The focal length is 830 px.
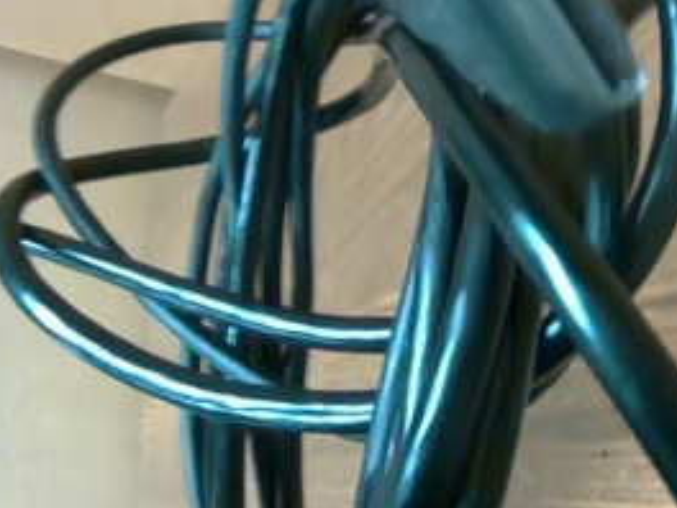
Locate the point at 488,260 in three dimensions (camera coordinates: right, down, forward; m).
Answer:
(0.016, 0.001, 0.086)

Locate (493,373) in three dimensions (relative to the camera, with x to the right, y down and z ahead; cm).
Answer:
(1.6, 1.3, 8.6)

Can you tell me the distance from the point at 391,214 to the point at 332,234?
0.265 feet

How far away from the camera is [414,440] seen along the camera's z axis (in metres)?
0.086

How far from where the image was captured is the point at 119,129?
1.068 metres

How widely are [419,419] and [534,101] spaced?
3.9cm

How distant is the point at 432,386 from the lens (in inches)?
3.40

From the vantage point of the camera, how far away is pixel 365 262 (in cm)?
48.3

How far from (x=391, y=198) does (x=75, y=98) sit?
2.322ft

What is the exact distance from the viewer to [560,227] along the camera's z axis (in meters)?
0.080

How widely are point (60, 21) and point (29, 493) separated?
1.685 feet

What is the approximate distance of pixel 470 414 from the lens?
0.085 m

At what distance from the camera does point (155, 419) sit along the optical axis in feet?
3.006

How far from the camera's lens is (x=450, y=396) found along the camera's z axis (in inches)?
3.36

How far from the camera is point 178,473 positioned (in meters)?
0.807

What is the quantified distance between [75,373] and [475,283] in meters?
0.954

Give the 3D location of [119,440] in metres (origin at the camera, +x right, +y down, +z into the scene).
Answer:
(-0.255, 0.218, 0.976)
